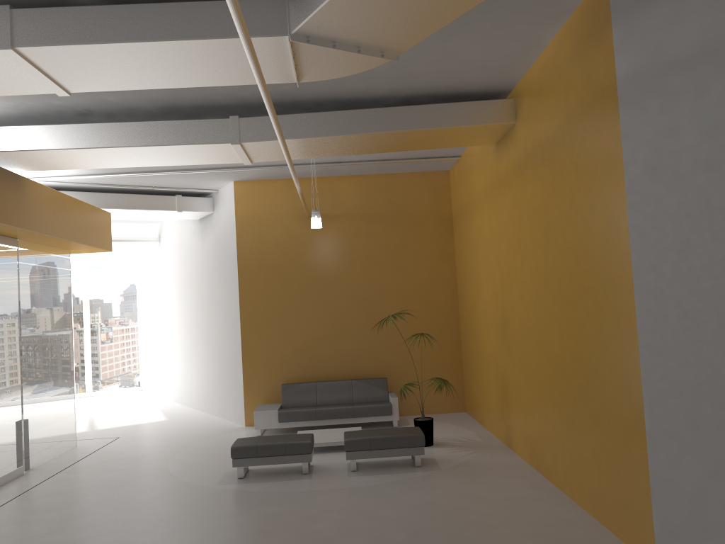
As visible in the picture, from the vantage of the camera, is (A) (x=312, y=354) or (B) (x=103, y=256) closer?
(A) (x=312, y=354)

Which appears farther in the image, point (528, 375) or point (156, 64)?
point (528, 375)

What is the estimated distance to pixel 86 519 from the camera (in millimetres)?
6523

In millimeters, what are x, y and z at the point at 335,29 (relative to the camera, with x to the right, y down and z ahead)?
(-198, -1810, 4686)

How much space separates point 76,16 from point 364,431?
5.73 meters

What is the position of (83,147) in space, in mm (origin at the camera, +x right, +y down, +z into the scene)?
(-3199, -1427, 7210)

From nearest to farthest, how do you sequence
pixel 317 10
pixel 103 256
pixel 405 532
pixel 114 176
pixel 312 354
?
pixel 317 10, pixel 405 532, pixel 114 176, pixel 312 354, pixel 103 256

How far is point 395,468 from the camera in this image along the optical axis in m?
7.84

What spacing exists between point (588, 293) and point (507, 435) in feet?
12.2

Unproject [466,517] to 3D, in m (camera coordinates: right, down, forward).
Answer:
(0.98, 2.31, 5.91)

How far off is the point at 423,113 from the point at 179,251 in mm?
8979

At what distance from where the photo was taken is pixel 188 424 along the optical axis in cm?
1196

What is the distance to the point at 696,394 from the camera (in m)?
4.29

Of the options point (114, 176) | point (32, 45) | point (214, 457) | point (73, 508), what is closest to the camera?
point (32, 45)

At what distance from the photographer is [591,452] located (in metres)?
5.67

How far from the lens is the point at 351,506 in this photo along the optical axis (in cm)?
646

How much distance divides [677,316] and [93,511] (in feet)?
20.0

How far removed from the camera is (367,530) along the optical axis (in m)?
5.73

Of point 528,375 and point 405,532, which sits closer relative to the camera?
point 405,532

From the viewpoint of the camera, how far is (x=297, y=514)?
629 centimetres

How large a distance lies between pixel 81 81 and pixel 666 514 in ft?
18.9

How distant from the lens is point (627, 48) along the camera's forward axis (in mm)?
4682

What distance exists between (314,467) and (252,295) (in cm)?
425
